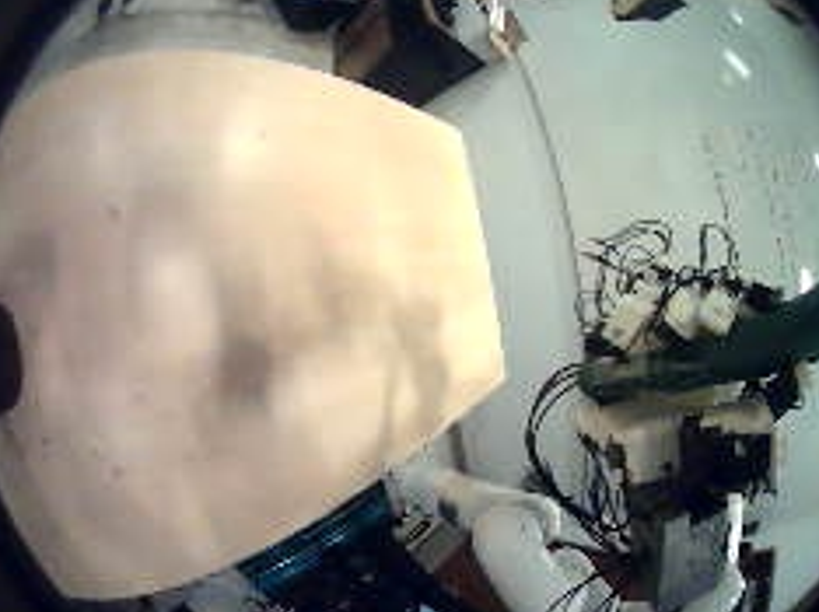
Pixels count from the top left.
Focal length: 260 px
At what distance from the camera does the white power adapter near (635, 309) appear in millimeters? 140
